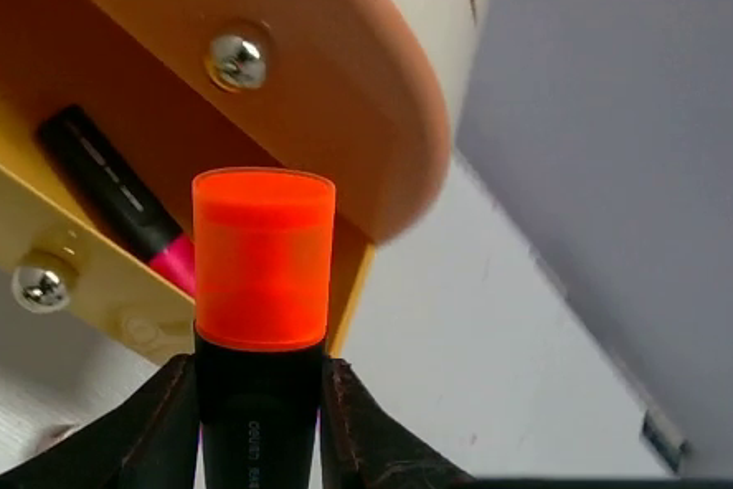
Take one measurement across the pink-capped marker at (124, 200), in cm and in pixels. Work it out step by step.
Real size ≈ 2.3 cm
Opposite edges: (103, 218), (144, 185)
Size in the image = √((144 − 103)² + (218 − 185)²) = 53 px
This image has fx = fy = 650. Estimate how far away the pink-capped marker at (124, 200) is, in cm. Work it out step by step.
Distance = focal length × real size ÷ size in the image = 650 × 2.3 ÷ 53 = 28.2 cm
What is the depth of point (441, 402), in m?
0.56
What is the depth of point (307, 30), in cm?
20.3
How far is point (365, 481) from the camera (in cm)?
8.0
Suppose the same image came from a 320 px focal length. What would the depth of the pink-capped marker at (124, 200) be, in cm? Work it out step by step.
Distance = focal length × real size ÷ size in the image = 320 × 2.3 ÷ 53 = 13.9 cm
